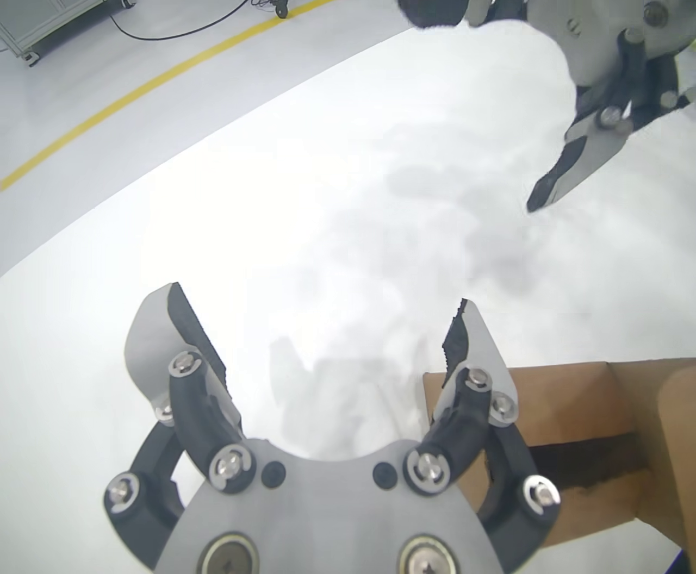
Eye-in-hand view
In camera coordinates, the point at 174,111 has a depth of 124.2 cm.
In this image, the depth of the point at 119,78 is roughly 139.7 cm.
The estimated depth of the point at 155,158 from the camera is 114.3 cm.
A string stretched from the point at 458,190 to the point at 411,236 would measure 7.3 cm.
The depth of the point at 411,236 is 24.4 cm.
The point at 411,14 is at a depth of 14.2 cm.
The point at 458,190 is at a depth of 25.8 cm.
The camera sees the point at 456,282 at a depth of 22.9 cm.
